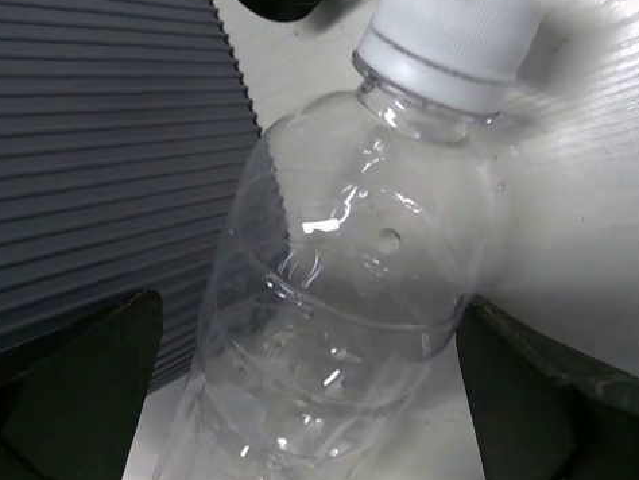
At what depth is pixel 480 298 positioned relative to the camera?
0.449ft

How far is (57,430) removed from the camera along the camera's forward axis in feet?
0.312

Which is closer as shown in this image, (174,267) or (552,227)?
(552,227)

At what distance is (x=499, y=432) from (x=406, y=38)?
0.269ft

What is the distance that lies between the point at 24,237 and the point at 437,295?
0.334 ft

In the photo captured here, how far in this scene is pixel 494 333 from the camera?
112 millimetres

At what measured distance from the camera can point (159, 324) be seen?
14.9 cm

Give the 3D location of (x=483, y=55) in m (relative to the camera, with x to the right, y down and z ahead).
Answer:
(0.031, -0.035, 0.100)

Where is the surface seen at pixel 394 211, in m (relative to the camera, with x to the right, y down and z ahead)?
(0.017, -0.007, 0.119)

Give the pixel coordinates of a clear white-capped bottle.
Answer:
(351, 224)

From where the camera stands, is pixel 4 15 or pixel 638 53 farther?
pixel 4 15

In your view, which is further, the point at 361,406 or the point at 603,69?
the point at 361,406

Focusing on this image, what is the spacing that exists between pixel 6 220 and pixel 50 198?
1.2 centimetres

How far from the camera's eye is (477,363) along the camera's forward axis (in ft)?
0.412

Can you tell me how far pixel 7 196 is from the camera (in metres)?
0.129

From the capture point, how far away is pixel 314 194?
4.81 inches

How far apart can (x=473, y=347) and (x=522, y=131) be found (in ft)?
0.177

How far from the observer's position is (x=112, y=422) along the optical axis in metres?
0.118
